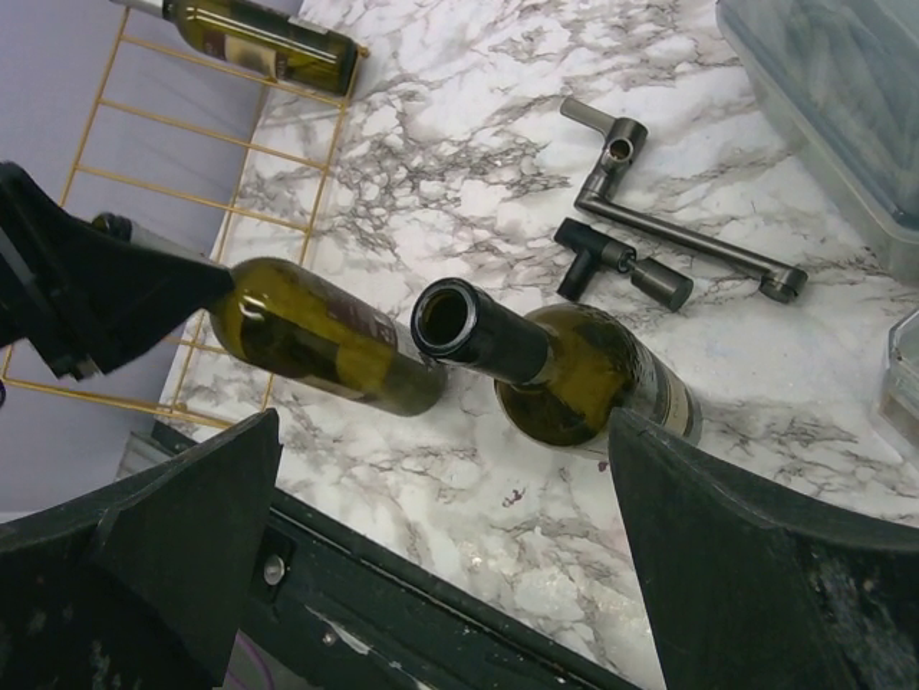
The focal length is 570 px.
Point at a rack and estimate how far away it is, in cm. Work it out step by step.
Location: (190, 344)
Endpoints: (91, 108), (327, 186)
Size in the image = sqrt((327 - 91)**2 + (186 - 108)**2) = 249 px
Real size ~ 31.6 cm
Depth = focal length * real size / size in the image = 570 * 31.6 / 249 = 72.3 cm
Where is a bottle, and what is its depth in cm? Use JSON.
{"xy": [563, 362], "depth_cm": 24.6}
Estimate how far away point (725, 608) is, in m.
0.082
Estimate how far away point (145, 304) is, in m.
0.295
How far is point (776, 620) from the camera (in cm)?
6.8
